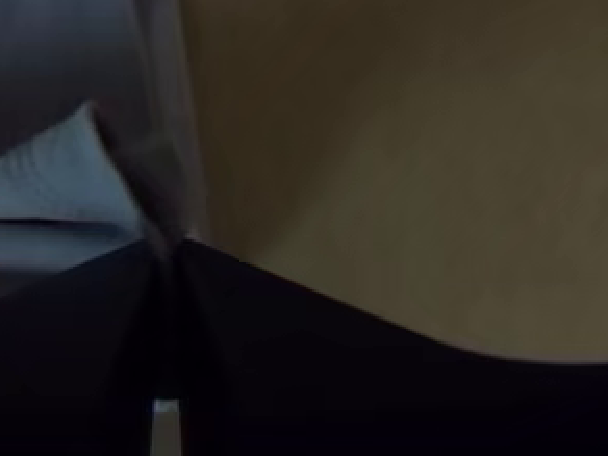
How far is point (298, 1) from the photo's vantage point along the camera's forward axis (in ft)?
0.557

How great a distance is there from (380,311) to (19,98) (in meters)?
0.109

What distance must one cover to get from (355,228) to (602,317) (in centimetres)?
8.6

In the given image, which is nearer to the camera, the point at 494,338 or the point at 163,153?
the point at 163,153

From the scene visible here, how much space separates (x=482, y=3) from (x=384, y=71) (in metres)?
0.032

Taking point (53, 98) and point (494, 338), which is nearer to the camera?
point (53, 98)

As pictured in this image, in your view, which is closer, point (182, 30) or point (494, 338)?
point (182, 30)

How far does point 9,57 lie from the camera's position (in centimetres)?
16.2

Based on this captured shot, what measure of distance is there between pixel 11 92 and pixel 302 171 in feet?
0.248

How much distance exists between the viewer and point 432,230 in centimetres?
19.0

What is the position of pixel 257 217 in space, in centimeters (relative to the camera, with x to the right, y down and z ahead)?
(-1.2, -0.3, 18.2)

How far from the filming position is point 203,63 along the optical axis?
170 mm

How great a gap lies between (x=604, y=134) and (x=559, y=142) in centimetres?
1.6

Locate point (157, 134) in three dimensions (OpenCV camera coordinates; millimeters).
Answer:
(-36, -23, 172)

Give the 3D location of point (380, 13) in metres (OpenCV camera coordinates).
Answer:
(0.020, -0.053, 0.173)

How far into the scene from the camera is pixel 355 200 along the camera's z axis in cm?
18.4

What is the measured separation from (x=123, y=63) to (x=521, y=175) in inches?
4.30

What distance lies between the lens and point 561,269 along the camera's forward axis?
199 millimetres

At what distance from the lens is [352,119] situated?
17.9 cm

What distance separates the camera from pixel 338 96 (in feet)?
0.581

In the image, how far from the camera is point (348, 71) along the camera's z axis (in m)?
0.176
